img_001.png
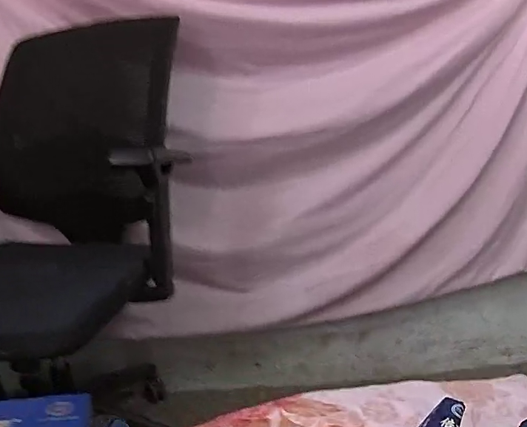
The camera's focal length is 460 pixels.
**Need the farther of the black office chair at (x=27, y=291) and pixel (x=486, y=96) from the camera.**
pixel (x=486, y=96)

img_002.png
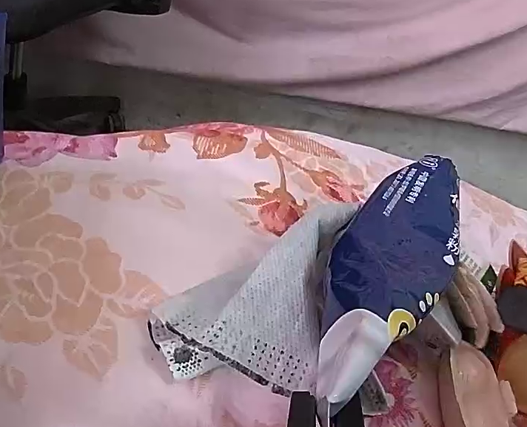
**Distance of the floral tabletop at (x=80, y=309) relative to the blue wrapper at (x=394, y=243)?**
approximately 12 cm

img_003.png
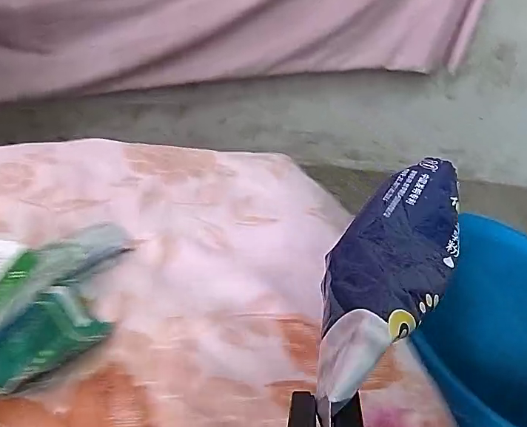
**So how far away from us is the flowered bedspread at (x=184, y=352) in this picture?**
approximately 20 cm

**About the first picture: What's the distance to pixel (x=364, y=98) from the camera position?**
approximately 108 cm

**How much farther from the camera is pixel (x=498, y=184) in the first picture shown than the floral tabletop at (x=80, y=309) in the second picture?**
97 cm

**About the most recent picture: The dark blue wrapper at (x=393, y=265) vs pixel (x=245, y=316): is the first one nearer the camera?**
yep

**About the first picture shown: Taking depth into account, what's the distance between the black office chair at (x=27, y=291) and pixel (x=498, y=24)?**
approximately 128 cm

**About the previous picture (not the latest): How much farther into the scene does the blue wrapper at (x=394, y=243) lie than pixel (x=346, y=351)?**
approximately 5 cm

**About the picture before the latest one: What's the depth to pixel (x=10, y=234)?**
approximately 18 cm

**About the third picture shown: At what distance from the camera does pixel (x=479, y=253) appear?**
approximately 44 cm

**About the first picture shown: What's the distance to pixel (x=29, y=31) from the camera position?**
approximately 95 cm

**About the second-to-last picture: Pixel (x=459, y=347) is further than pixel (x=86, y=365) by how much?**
approximately 3 cm

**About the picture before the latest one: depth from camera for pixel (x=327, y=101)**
approximately 116 cm

